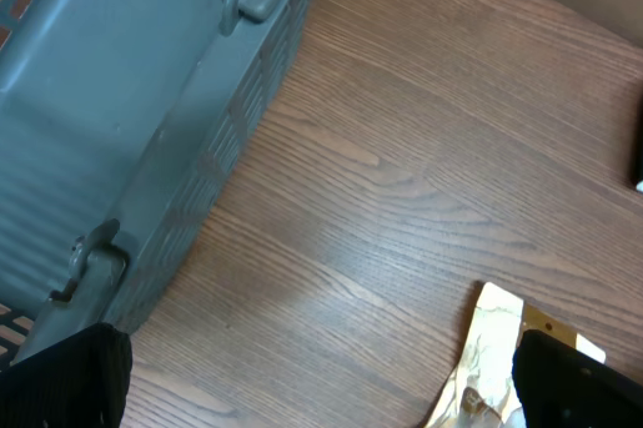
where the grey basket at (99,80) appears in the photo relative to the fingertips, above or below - above
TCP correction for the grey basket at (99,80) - left 216 millimetres, up 7 millimetres
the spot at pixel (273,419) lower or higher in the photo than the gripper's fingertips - lower
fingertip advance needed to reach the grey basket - 337 millimetres
